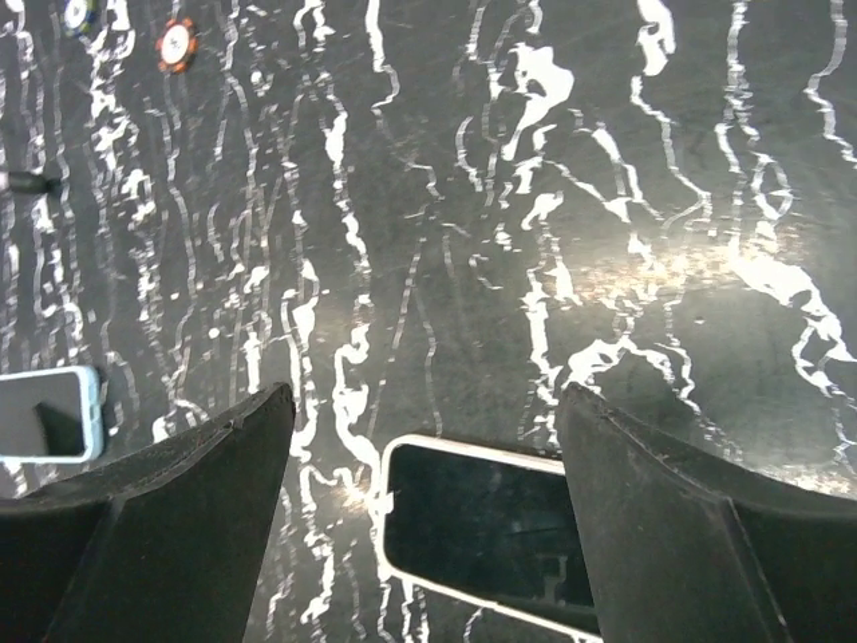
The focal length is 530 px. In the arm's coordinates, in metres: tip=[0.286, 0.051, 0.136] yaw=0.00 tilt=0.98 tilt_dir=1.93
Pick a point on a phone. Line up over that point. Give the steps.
Phone: at (477, 525)
Spot straight below the gripper: (542, 374)
Error right in the picture ≈ -0.030 m
Error up in the picture ≈ -0.075 m
Picture right, in the arm's axes = (cos(yaw), sin(yaw)) = (cos(0.00), sin(0.00)) = (1.000, 0.000)
Picture up, in the arm's axes = (-sin(yaw), cos(yaw)) = (0.000, 1.000)
Move = error right × picture right + error up × picture up = -0.030 × (1.000, 0.000) + (-0.075) × (0.000, 1.000) = (-0.030, -0.075) m
New position = tip + move = (0.286, 0.051) + (-0.030, -0.075) = (0.256, -0.024) m
Length of the move = √((-0.030)² + (-0.075)²) = 0.081 m
Already lined up (within 0.02 m)? 0.081 ≥ 0.02, so no
